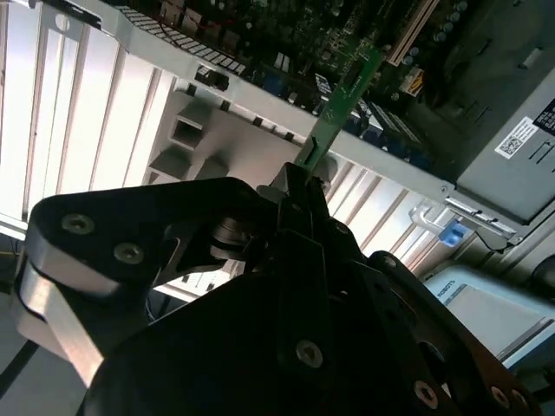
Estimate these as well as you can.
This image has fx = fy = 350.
Note to self: check how much farther point (432, 240) is from the camera than point (112, 20). Measure in centimetres.

25.4

Using depth, how far is point (63, 236) from point (39, 281) in centimetres?

1.2

How far does the camera sit from point (63, 236) in centimetres?

7.1

Any idea how far point (549, 117) is from point (105, 291) in centimetres?

25.5

Can you see whether point (39, 281) or point (65, 134) is farther from the camera?

point (65, 134)

camera to point (105, 291) distance pls
Measure in centimetres.

6.9

